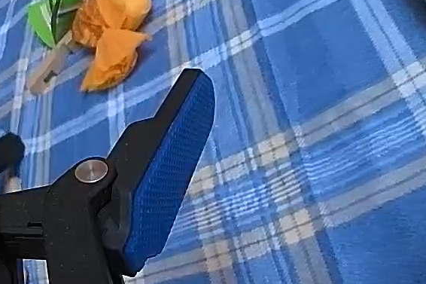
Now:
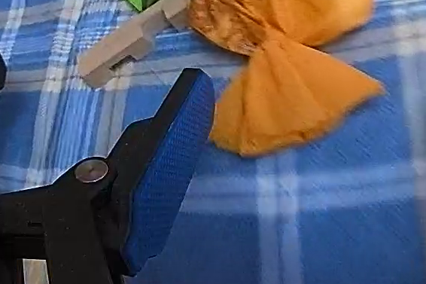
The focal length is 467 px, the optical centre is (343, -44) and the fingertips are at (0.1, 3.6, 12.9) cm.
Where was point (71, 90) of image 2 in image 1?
[26, 102]
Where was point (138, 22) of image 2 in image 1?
[53, 52]
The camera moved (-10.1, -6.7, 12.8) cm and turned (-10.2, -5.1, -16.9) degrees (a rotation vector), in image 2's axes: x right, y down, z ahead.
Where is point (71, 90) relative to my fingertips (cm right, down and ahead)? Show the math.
In image 1: (26, 102)
Lens distortion: large, but it mostly cancels out here
Without the rotation = (26, 102) rotated by (10.2, 5.1, 16.9) degrees = (74, -74)
Disparity in y = -74 - 90 = -164 px
Pixels from centre = -74 - (-44) = -30 px
Depth = (focal length * move down - pixels from centre * move ahead) / disparity = (467 * (-6.7) - (-30) * 12.8) / (-164) = (-3128.9 - (-384)) / (-164) = -2744.9 / (-164) = 16.7 cm
Right of the camera ≈ -11.4 cm
Down from the camera ≈ 5.7 cm
Offset = (right, down, depth) - fingertips = (-11.4, 5.7, 16.7) - (0.1, 3.6, 12.9) = (-11.5, 2.1, 3.8) cm
Between the fingers? no
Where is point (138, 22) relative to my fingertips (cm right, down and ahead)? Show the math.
In image 1: (53, 52)
Lens distortion: large, but it mostly cancels out here
Without the rotation = (53, 52) rotated by (10.2, 5.1, 16.9) degrees = (106, -111)
Disparity in y = -111 - 22 = -133 px
Pixels from centre = -111 - (-44) = -67 px
Depth = (focal length * move down - pixels from centre * move ahead) / disparity = (467 * (-6.7) - (-67) * 12.8) / (-133) = (-3128.9 - (-857.6)) / (-133) = -2271.3 / (-133) = 17.1 cm
Right of the camera ≈ -8.1 cm
Down from the camera ≈ 2.6 cm
Offset = (right, down, depth) - fingertips = (-8.1, 2.6, 17.1) - (0.1, 3.6, 12.9) = (-8.2, -1.0, 4.2) cm
Between the fingers? no
